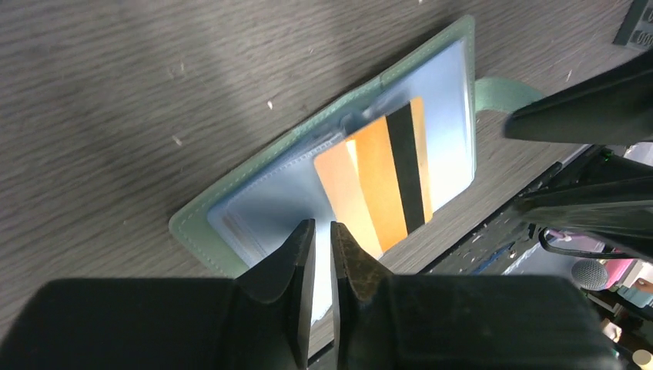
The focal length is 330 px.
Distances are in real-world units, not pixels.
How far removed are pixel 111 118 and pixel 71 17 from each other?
26 millimetres

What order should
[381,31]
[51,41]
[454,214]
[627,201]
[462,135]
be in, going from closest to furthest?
[51,41] → [627,201] → [381,31] → [462,135] → [454,214]

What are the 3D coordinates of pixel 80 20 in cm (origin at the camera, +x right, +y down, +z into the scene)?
(-6.2, -4.1, 8.3)

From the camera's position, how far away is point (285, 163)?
133 mm

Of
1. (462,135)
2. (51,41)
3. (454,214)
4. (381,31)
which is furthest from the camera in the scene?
(454,214)

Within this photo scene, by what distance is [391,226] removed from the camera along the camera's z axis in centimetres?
18.0

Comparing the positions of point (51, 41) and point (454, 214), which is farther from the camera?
point (454, 214)

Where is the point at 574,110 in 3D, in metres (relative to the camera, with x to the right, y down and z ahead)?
(0.097, -0.029, 0.128)

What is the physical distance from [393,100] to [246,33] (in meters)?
0.069

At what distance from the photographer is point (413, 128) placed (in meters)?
0.157

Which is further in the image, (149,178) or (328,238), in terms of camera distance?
(328,238)

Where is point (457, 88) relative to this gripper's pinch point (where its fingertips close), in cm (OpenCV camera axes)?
(6.9, -6.8, 1.8)

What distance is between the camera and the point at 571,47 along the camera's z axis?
0.779 ft

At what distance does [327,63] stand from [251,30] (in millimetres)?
33

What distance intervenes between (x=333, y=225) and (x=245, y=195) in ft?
0.122

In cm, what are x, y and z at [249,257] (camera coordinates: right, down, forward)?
(-3.3, 3.1, 14.4)

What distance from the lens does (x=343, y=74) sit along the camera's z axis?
135 mm

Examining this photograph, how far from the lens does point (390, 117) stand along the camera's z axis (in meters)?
0.145

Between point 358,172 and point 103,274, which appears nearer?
point 103,274

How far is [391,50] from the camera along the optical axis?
143 millimetres

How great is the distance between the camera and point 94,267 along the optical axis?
4.41 inches

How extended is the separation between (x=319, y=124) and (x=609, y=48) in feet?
0.958

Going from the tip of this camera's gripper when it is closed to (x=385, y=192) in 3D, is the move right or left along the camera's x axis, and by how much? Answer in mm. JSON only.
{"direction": "right", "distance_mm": 32}

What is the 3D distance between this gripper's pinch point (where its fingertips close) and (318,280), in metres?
0.042

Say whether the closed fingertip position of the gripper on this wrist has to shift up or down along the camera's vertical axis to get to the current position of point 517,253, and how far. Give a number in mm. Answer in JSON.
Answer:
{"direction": "down", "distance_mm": 56}

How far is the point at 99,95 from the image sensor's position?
0.301 feet

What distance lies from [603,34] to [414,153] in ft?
0.724
